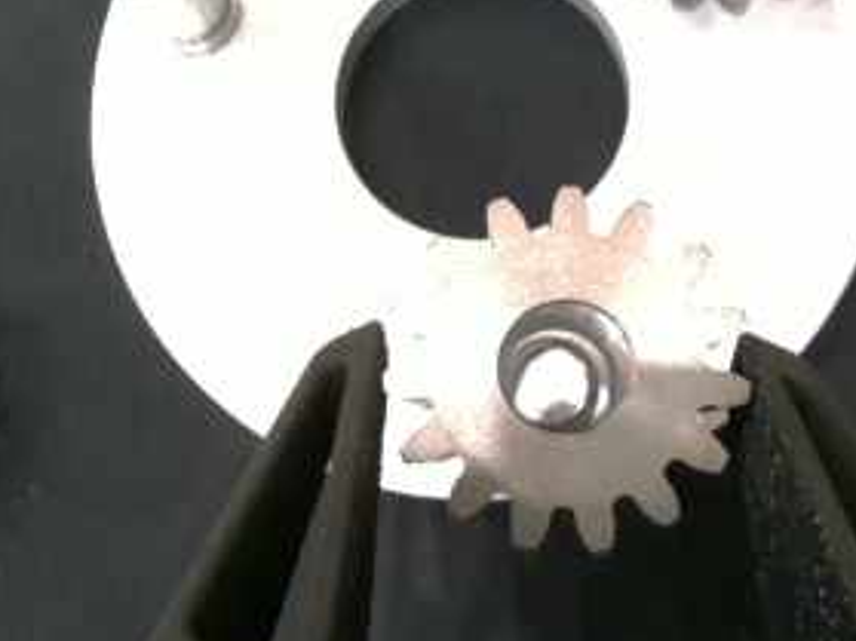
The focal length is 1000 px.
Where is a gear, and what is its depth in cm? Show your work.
Location: (569, 341)
Opposite edges: (445, 292), (722, 468)
Size in pixels = sqrt((722 - 445)**2 + (468 - 292)**2) = 328 px
Physical size ~ 3.6 cm
Depth = focal length * physical size / size in pixels = 1000 * 3.6 / 328 = 11.0 cm
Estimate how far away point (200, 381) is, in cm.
16.9
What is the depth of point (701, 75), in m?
0.169
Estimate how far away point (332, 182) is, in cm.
17.0
